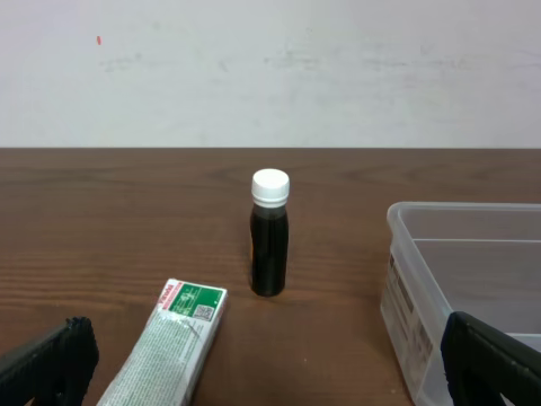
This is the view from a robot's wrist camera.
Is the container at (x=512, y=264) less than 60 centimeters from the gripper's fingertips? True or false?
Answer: True
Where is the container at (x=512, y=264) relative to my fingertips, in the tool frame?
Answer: Right 0.211 meters, down 0.107 meters, forward 0.180 meters
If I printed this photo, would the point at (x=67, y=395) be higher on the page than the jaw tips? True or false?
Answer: False
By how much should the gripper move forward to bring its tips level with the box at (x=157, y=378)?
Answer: 0.089 meters
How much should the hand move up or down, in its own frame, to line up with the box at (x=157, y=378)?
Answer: Down 0.131 meters
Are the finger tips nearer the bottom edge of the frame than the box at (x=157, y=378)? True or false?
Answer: False
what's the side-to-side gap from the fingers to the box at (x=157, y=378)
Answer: Left 0.066 meters
